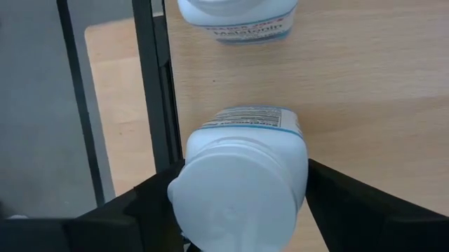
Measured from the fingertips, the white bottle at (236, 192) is 41 mm away.
